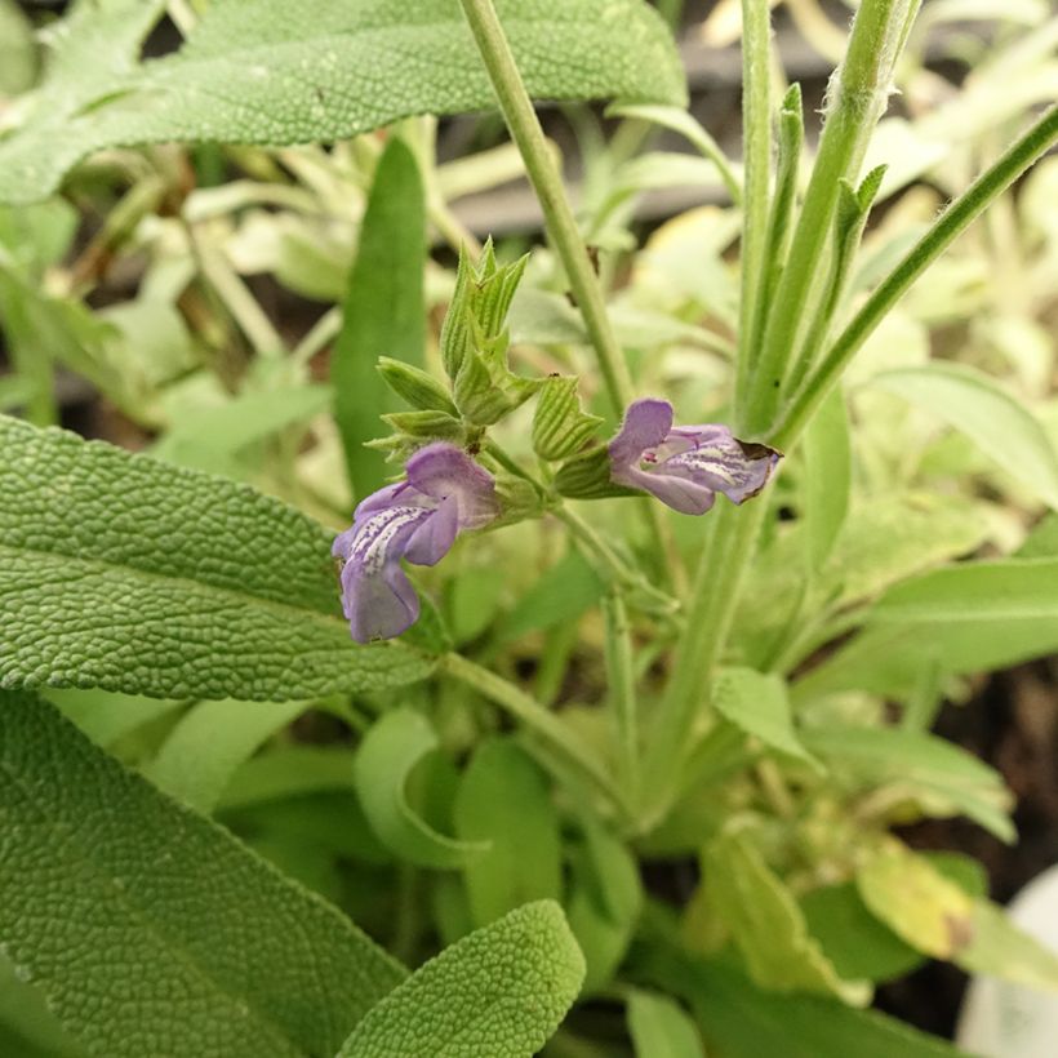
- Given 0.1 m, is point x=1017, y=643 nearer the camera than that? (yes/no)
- No.
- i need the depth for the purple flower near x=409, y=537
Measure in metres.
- 0.150 m.
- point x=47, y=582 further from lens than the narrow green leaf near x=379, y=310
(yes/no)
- No.
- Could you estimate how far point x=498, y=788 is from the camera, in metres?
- 0.225 m.
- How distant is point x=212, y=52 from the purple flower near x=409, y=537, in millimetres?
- 89 mm.
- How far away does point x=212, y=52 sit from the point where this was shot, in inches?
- 8.2 in.
